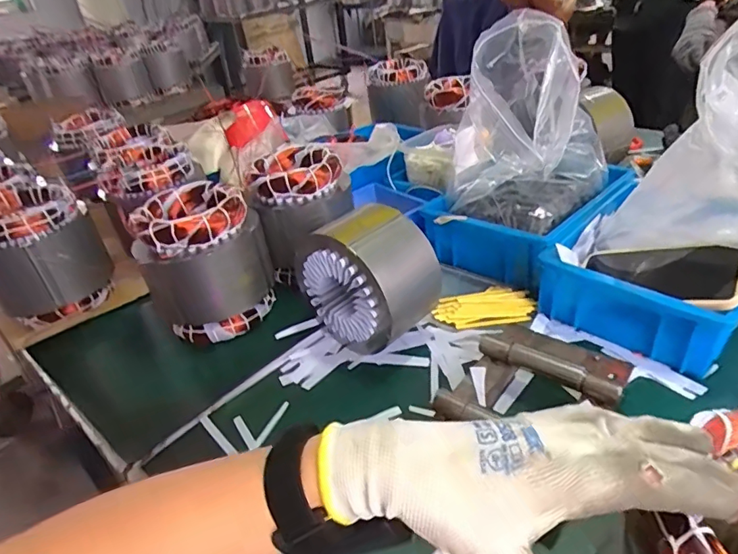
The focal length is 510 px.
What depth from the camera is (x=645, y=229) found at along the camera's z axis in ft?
2.086

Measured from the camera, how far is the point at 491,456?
0.790ft

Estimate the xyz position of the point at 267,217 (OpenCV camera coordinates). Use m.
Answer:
(-0.134, -0.078, 0.665)

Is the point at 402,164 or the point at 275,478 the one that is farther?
the point at 402,164

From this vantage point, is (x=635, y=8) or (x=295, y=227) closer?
(x=295, y=227)

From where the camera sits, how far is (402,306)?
55.3 cm

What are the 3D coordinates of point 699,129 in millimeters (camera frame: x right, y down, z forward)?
(331, -147, 506)

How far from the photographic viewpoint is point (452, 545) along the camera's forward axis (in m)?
0.234

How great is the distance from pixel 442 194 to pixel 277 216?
0.799ft

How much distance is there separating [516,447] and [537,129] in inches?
18.48

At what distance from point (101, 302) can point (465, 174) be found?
23.04 inches

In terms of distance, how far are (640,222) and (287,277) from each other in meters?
0.468

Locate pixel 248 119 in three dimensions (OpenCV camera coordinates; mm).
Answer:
(-222, -289, 929)

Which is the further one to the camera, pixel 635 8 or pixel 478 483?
pixel 635 8

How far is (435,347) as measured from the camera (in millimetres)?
594

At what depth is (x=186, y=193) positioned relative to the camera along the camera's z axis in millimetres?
651

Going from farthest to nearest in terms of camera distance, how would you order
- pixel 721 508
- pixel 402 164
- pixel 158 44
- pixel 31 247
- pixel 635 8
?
pixel 635 8 → pixel 158 44 → pixel 402 164 → pixel 31 247 → pixel 721 508

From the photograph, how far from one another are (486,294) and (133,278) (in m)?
0.544

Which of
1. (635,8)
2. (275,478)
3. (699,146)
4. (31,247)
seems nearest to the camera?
(275,478)

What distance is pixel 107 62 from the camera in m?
1.705

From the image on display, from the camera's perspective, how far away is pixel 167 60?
1.850 meters

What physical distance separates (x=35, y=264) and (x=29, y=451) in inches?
50.56

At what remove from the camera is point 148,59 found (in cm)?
178.1
